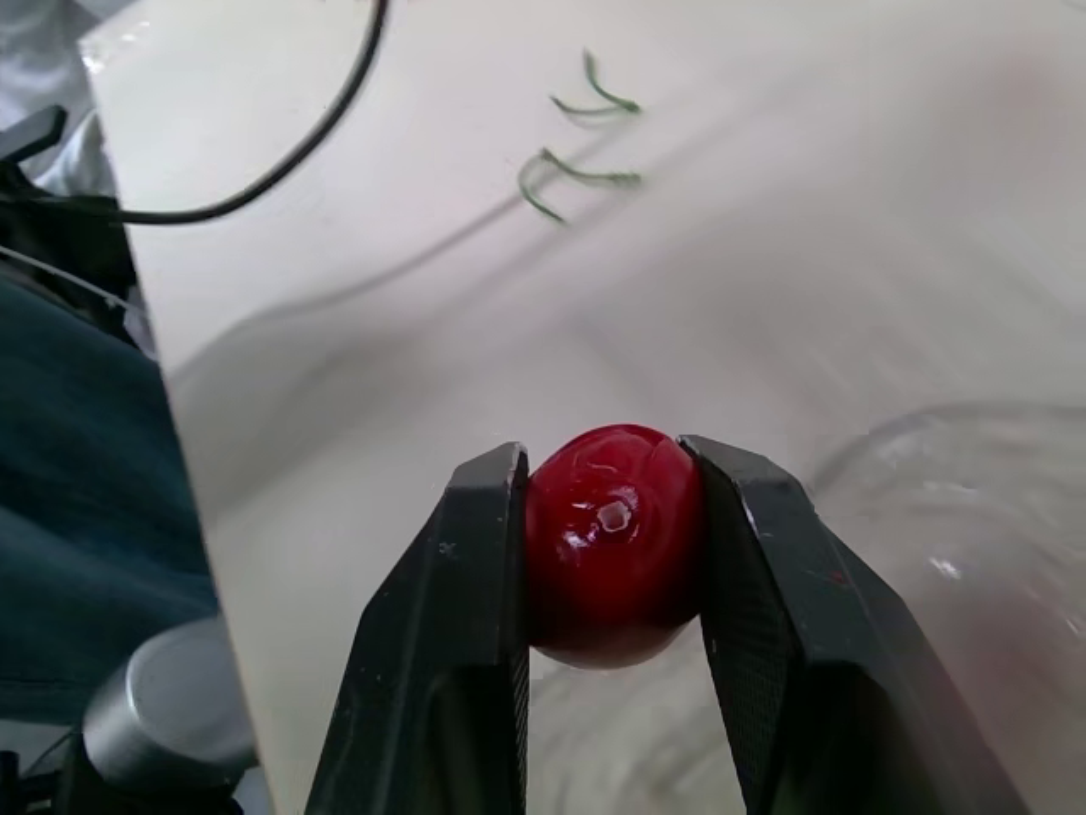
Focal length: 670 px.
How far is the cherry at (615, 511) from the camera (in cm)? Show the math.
Actual span ≈ 3.0 cm
Endpoints: (615, 425), (615, 666)
Span in pixels = 666 − 425 = 241 px
Distance = focal length × actual span / span in pixels = 670 × 3.0 / 241 = 8.3 cm
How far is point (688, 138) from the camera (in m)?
0.27
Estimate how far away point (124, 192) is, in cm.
38.6
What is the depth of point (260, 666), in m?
0.22
